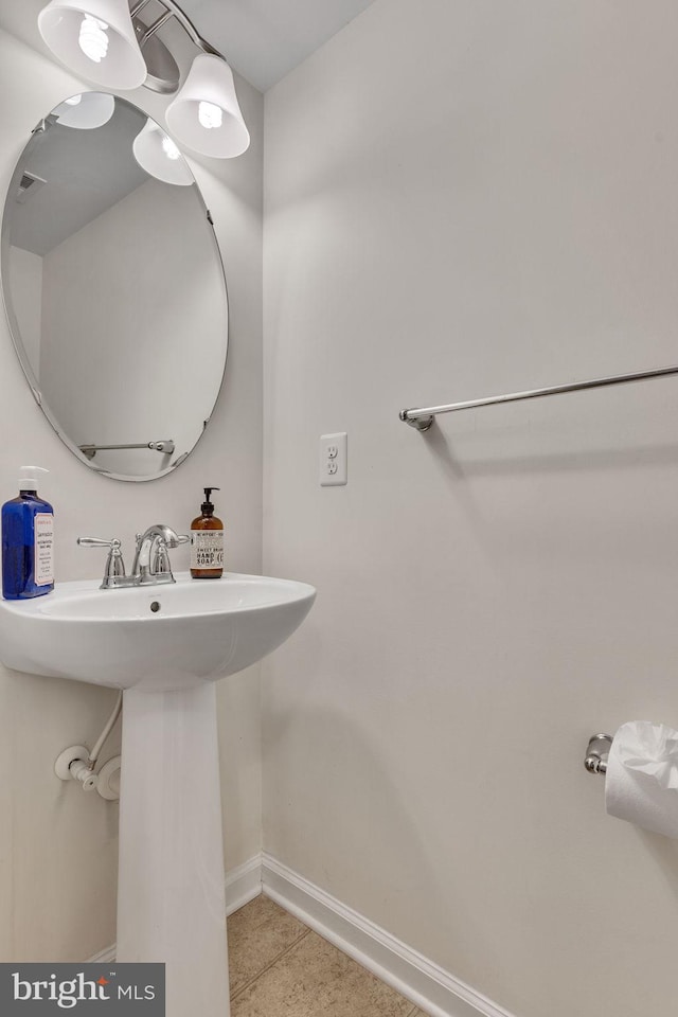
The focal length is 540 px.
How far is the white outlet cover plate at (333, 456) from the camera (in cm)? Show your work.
Edges: (333, 433), (333, 487)
Physical size ≈ 12.6 cm
Size in the image = 487 − 433 = 54 px
Distance = focal length × physical size ÷ size in the image = 540 × 12.6 ÷ 54 = 126.0 cm
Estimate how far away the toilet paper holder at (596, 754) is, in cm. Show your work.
Edges: (601, 733), (592, 774)
Physical size ≈ 6.5 cm
Size in the image = √((601 − 592)² + (774 − 733)²) = 42 px
Distance = focal length × physical size ÷ size in the image = 540 × 6.5 ÷ 42 = 83.6 cm
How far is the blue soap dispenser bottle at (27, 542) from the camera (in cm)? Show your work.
Edges: (27, 466), (27, 599)
Physical size ≈ 22.0 cm
Size in the image = 599 − 466 = 133 px
Distance = focal length × physical size ÷ size in the image = 540 × 22.0 ÷ 133 = 89.3 cm
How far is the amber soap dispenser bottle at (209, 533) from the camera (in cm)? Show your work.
Edges: (207, 487), (207, 579)
Physical size ≈ 20.2 cm
Size in the image = 579 − 487 = 92 px
Distance = focal length × physical size ÷ size in the image = 540 × 20.2 ÷ 92 = 118.6 cm
